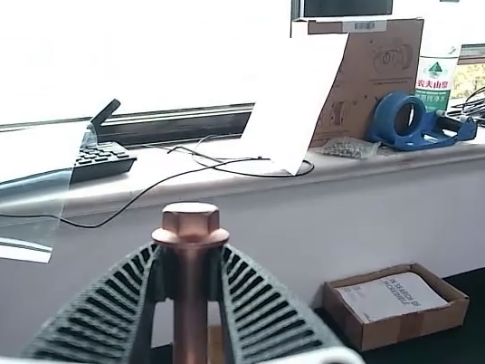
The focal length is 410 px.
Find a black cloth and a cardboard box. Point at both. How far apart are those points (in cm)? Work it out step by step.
Black cloth: at (468, 363), depth ≈ 67.3 cm
Cardboard box: at (397, 328), depth ≈ 69.9 cm
Gap in the image plane ≈ 11.8 cm
Depth gap = 69.9 − 67.3 = 2.6 cm
Total distance = √(gap in the image plane² + depth gap²) = √(11.8² + 2.6²) = 12.1 cm
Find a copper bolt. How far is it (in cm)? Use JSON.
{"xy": [190, 230], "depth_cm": 12.5}
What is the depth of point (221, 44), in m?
0.84
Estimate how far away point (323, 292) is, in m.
0.70
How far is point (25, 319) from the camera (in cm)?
52.7
